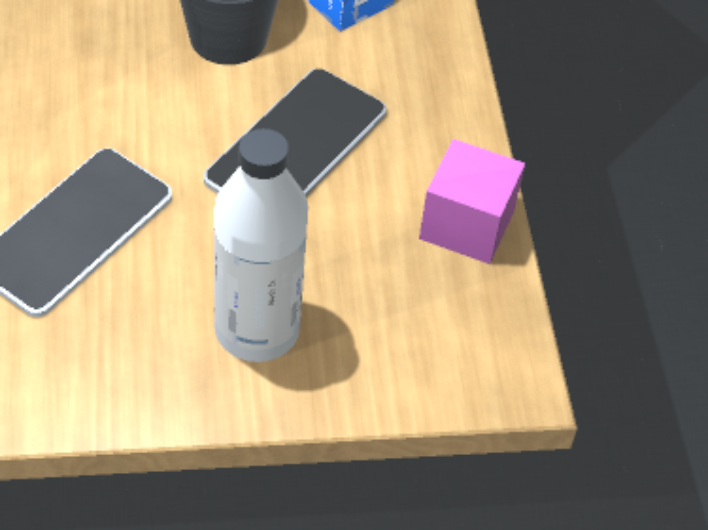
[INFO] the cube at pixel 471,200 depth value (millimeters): 1147
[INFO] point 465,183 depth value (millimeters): 1156
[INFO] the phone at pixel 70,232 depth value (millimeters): 1164
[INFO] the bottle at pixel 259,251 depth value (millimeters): 1019
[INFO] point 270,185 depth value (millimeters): 994
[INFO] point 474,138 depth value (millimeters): 1257
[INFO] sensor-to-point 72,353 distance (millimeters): 1111
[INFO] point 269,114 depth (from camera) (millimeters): 1247
